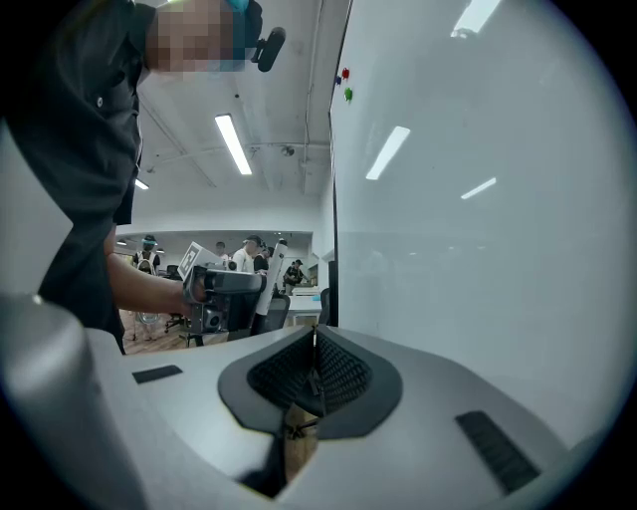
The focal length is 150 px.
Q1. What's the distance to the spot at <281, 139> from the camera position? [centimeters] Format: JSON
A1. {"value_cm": 199}

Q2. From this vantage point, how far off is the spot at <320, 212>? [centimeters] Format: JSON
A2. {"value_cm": 340}

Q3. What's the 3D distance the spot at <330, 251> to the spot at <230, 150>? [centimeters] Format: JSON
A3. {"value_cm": 217}

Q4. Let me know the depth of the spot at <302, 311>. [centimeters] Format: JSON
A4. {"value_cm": 156}

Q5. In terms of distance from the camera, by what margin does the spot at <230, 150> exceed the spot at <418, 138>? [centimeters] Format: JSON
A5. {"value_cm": 164}

